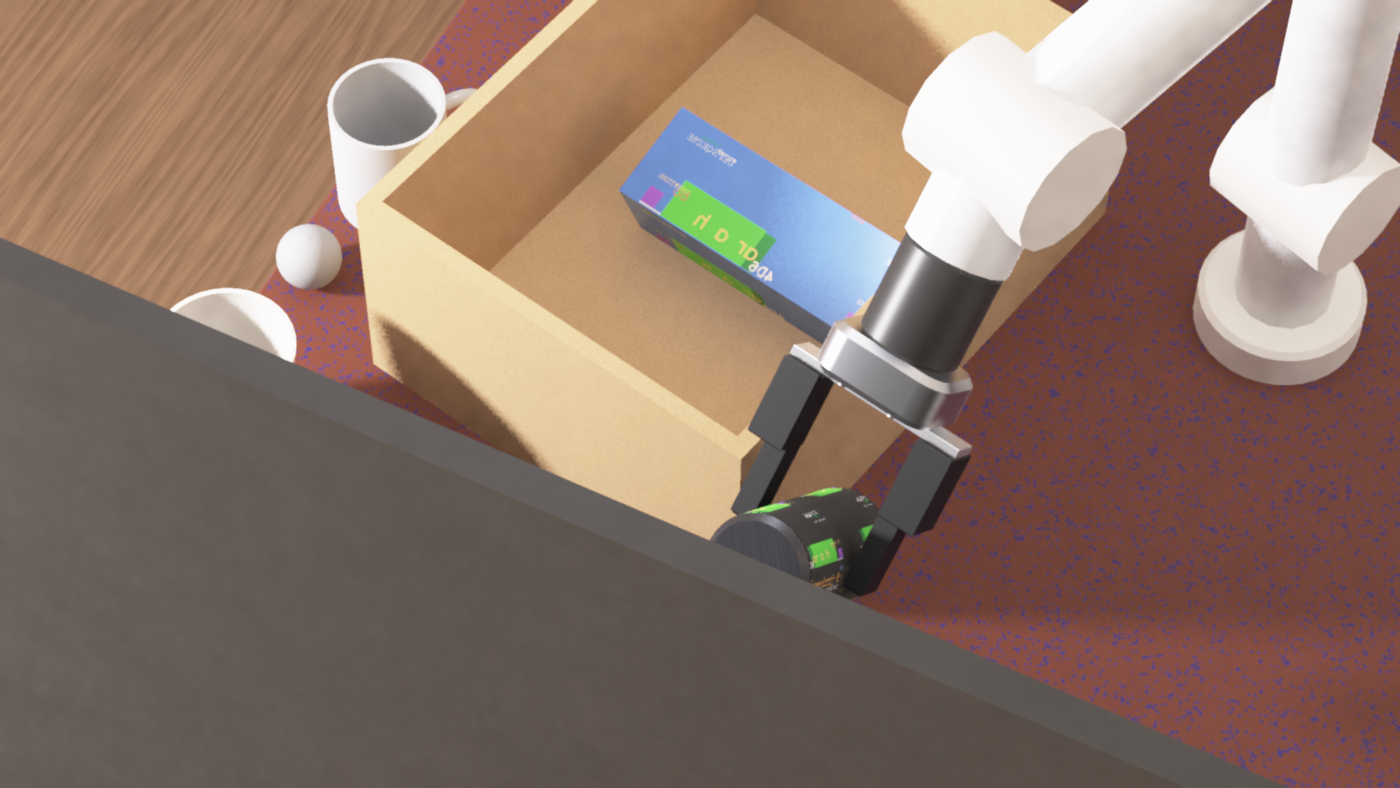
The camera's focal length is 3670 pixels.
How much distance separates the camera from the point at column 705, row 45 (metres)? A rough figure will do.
2.5 m
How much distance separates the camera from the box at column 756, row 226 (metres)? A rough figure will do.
2.4 m
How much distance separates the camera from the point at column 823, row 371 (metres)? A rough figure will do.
2.1 m
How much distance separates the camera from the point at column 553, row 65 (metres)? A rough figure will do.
2.3 m
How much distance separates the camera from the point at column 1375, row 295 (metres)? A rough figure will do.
2.4 m
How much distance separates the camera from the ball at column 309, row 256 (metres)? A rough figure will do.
2.4 m
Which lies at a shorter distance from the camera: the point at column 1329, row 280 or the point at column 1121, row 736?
The point at column 1121, row 736
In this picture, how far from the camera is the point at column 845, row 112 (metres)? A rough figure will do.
2.5 m
